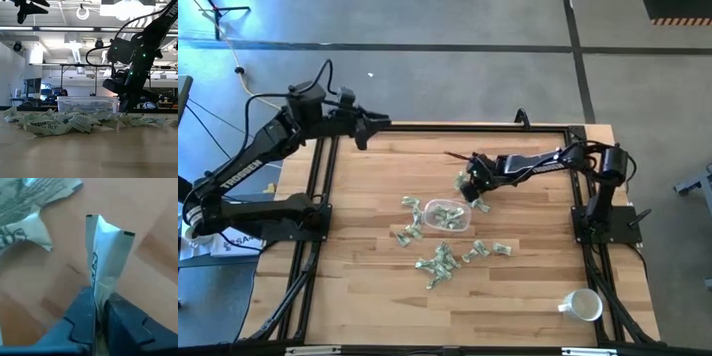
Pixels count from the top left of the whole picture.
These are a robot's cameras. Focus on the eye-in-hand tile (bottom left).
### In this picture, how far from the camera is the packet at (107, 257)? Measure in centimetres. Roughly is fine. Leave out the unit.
9

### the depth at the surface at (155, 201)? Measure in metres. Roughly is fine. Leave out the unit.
0.11

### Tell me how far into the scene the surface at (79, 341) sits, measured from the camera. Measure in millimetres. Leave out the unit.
61

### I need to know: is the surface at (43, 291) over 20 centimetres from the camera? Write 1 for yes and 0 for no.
0

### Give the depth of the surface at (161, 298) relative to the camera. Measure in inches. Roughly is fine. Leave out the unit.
4

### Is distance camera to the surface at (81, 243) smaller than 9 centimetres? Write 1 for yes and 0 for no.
0

